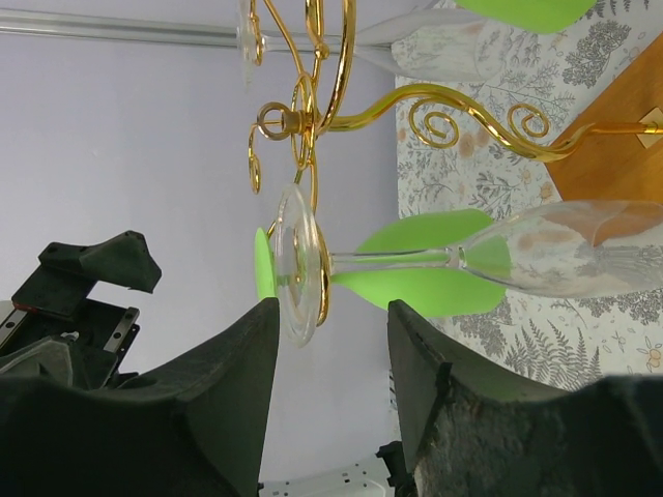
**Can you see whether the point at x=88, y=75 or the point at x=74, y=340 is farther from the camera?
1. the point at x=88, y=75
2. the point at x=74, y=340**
1

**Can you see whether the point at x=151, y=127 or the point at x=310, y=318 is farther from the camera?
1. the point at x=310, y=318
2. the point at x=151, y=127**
2

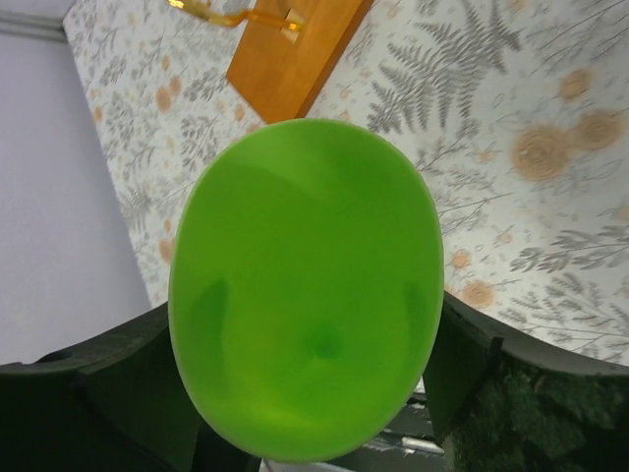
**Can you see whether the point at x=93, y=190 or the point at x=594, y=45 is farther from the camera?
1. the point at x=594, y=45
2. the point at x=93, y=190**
2

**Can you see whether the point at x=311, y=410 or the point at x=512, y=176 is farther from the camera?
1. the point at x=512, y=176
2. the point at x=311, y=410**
1

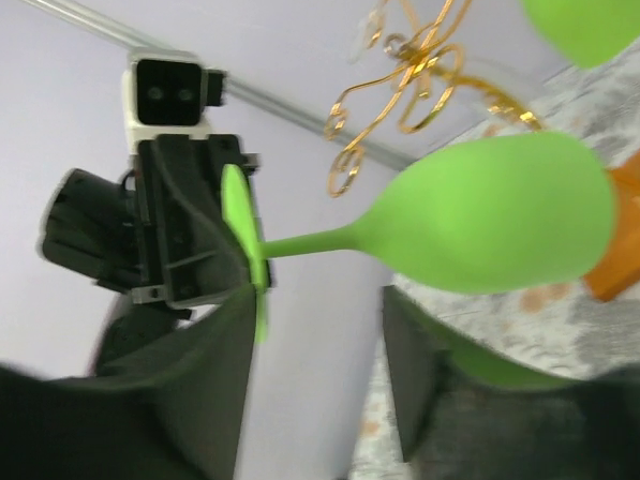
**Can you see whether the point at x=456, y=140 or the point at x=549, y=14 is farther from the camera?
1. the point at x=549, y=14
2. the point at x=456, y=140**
2

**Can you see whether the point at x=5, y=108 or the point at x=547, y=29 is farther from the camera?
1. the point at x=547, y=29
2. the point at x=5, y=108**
2

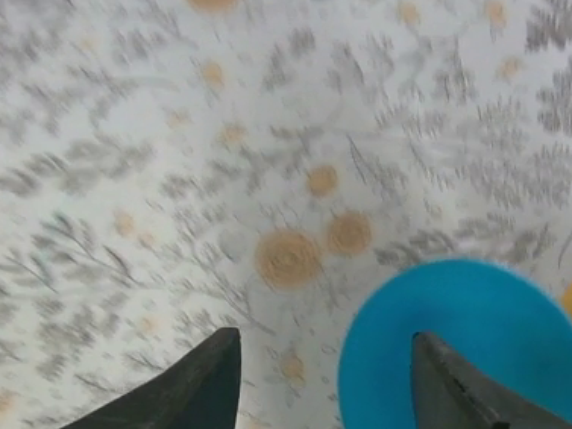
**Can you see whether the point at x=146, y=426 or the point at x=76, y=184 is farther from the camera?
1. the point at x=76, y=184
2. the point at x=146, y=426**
1

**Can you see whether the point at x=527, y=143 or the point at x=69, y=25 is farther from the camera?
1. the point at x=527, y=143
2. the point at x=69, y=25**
2

